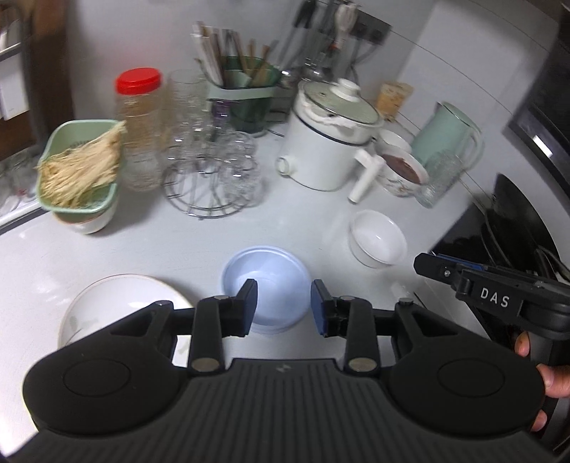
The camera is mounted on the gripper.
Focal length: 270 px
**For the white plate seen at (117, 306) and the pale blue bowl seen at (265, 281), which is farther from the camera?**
pale blue bowl

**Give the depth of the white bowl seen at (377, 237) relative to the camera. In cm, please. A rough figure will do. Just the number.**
51

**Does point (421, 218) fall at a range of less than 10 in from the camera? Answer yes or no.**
No.

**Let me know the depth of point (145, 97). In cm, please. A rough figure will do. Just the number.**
39

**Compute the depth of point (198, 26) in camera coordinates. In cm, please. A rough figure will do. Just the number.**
35

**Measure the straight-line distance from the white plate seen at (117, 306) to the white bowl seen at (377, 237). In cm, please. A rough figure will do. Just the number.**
47

